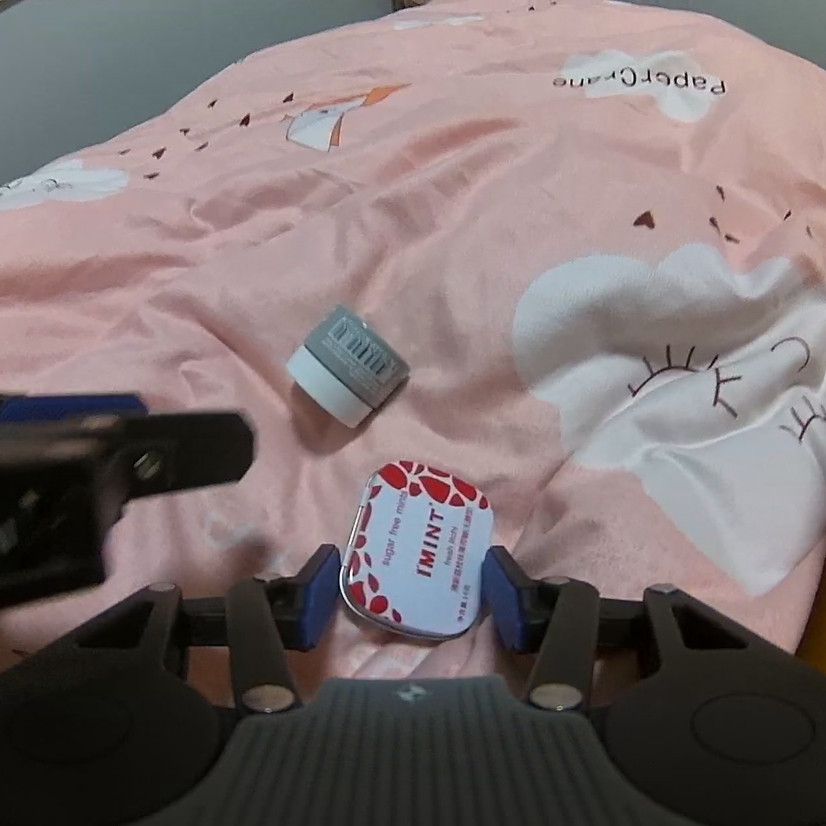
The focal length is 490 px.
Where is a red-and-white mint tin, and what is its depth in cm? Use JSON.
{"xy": [418, 556], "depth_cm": 13.8}
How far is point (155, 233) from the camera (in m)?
0.252
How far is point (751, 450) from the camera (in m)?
0.158
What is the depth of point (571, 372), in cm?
18.8
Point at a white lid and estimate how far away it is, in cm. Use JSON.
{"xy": [327, 388], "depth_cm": 18.1}
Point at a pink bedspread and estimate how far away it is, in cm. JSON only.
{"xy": [487, 229], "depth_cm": 20.6}
